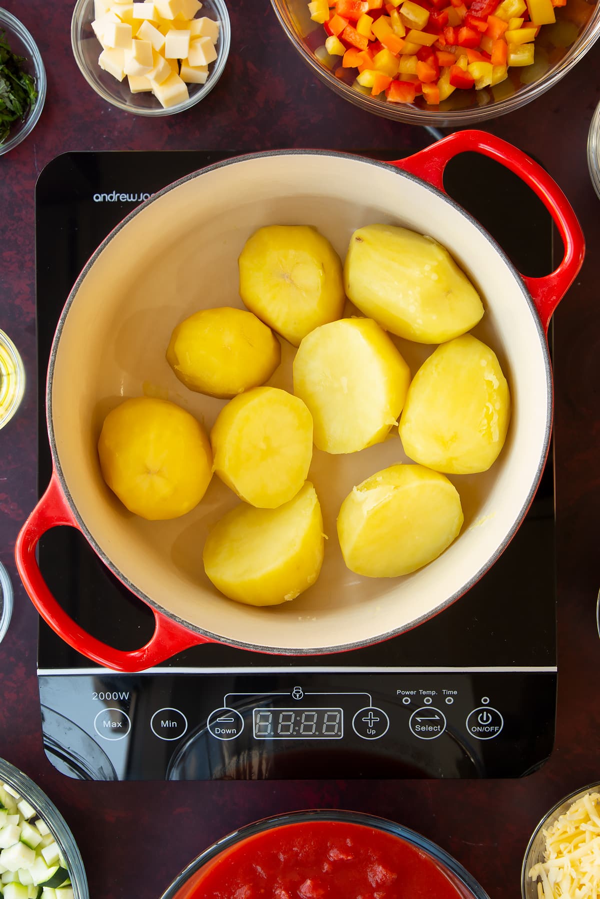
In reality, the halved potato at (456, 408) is two inches wide.
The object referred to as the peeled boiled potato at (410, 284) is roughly three inches long.
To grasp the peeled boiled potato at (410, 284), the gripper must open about two inches.
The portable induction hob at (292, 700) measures twelve inches across.
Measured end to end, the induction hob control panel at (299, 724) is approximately eleven inches.
